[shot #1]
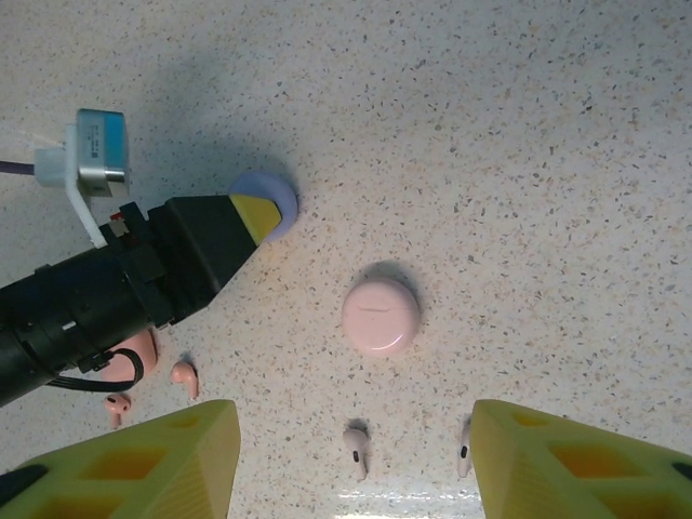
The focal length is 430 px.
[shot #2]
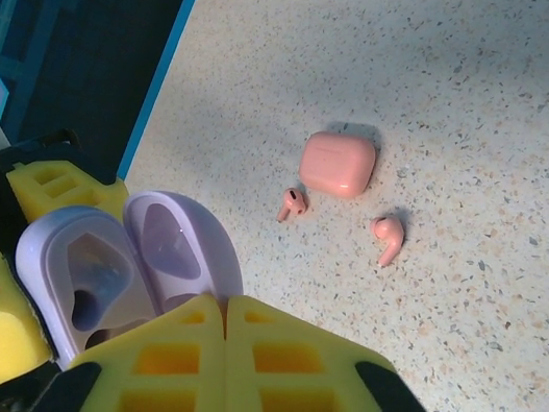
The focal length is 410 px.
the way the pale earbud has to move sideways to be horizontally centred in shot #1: right.
